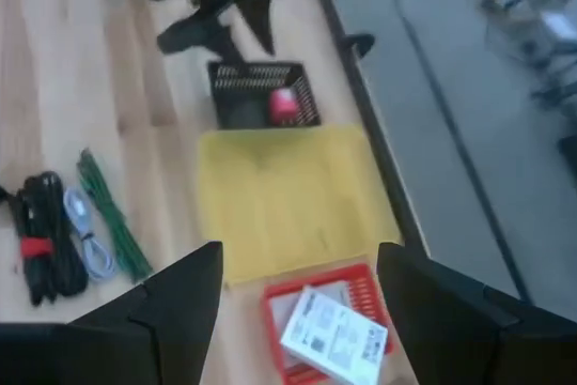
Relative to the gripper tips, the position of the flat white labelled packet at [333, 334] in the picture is lower.
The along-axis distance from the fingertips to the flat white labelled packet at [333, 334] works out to 228 millimeters.
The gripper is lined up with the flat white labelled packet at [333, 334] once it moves 66 millimeters right and 241 millimeters down.
